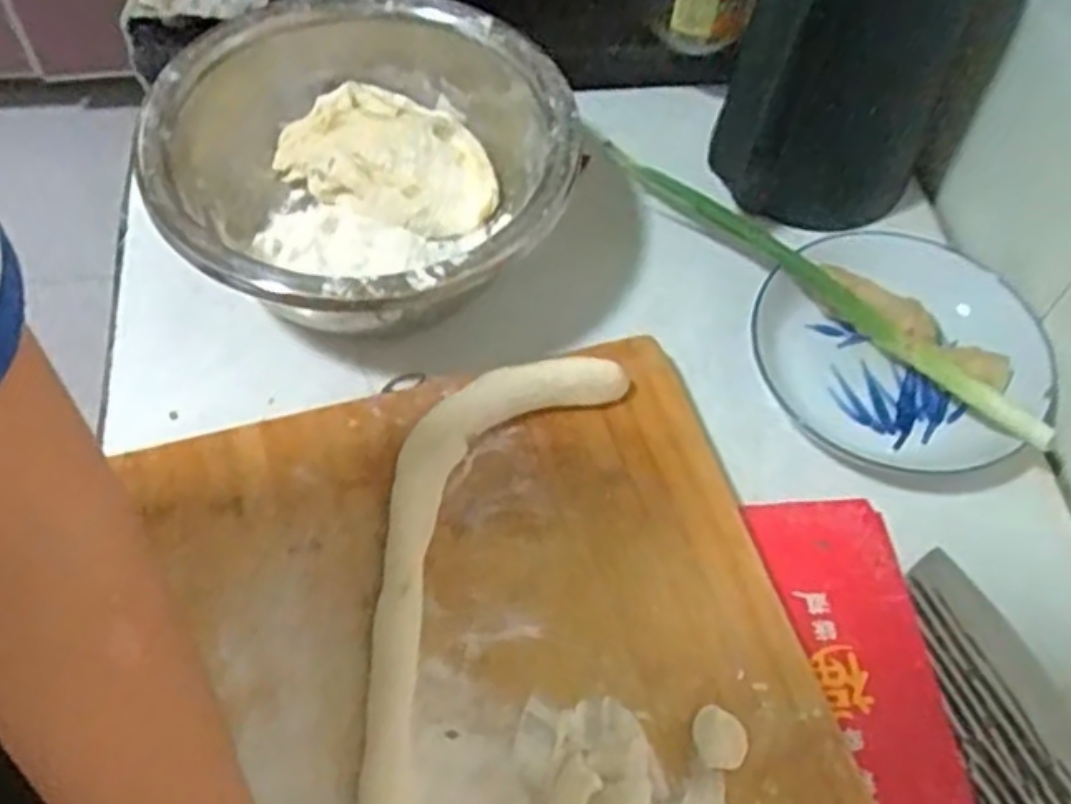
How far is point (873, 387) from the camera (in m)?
0.614
